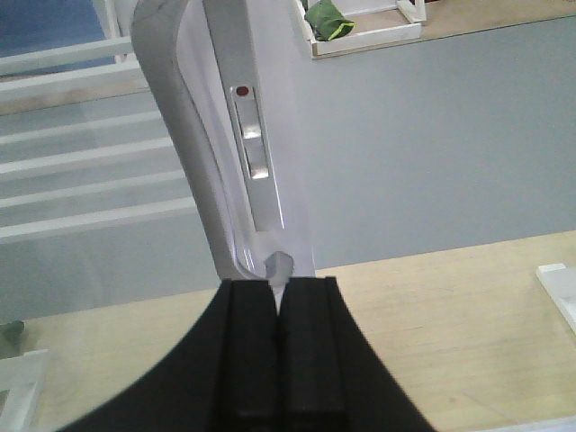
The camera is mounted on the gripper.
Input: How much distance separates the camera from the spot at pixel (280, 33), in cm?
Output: approximately 29 cm
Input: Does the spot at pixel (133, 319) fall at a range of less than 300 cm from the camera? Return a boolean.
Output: true
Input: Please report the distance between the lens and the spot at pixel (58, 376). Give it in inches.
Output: approximately 38 in
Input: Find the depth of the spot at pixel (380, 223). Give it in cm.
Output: approximately 147 cm
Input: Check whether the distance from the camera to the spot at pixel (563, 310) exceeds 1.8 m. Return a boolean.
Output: false
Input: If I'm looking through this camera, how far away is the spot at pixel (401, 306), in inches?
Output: approximately 48 in
